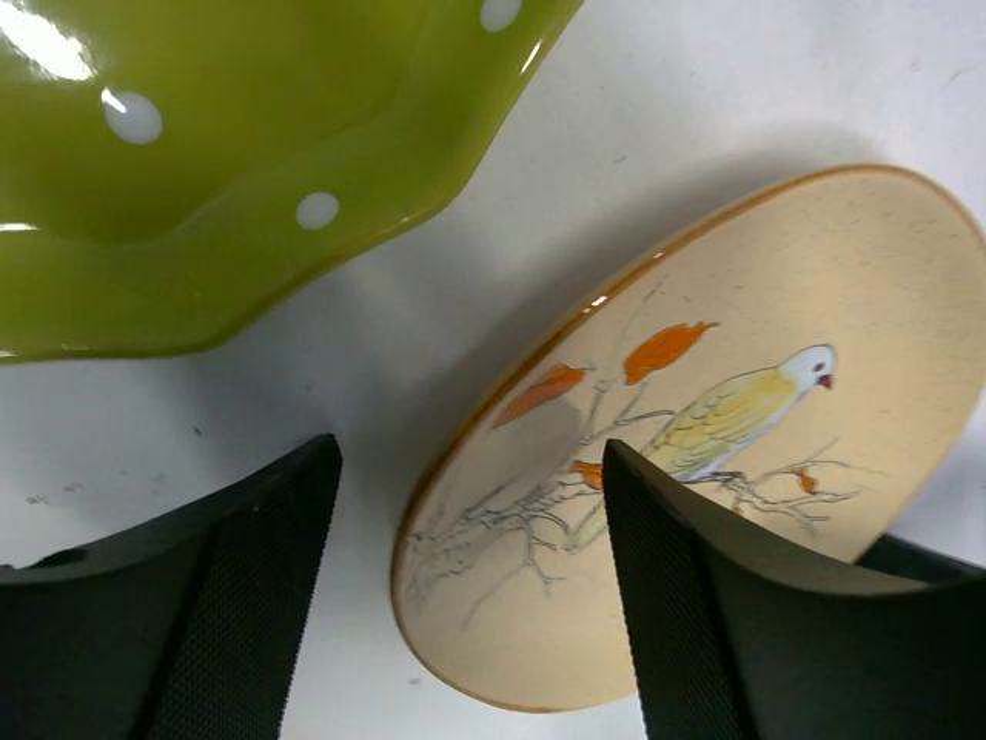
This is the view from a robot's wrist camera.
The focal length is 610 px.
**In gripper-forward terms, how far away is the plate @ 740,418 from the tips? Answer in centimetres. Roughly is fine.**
3

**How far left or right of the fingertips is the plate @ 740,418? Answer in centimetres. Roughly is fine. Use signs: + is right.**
8

